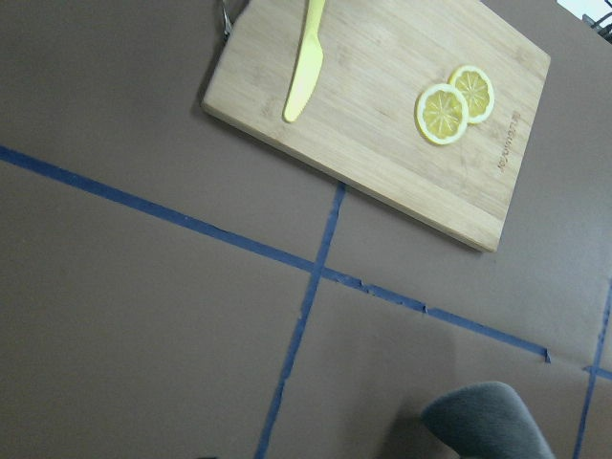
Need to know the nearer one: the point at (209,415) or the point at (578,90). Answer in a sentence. Of the two, the point at (209,415) and the point at (578,90), the one nearest the camera is the point at (209,415).
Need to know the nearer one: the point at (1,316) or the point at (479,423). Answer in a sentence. Of the two, the point at (1,316) and the point at (479,423), the one nearest the camera is the point at (1,316).
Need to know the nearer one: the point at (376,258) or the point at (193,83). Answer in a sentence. Of the two, the point at (376,258) and the point at (193,83), the one nearest the camera is the point at (193,83).
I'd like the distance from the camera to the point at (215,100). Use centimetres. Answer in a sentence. The camera depth at the point at (215,100) is 36.6 centimeters.
